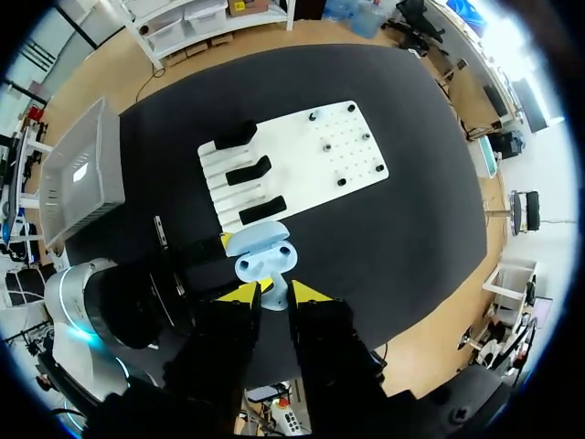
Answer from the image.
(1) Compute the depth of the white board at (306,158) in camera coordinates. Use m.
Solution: 0.295 m
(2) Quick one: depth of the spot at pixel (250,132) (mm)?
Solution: 259 mm
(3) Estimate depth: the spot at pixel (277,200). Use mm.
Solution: 258 mm
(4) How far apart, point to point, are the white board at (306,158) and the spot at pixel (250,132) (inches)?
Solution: 3.8 in
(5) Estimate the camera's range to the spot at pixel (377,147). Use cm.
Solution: 30.3 cm
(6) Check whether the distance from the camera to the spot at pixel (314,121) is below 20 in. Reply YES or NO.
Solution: YES
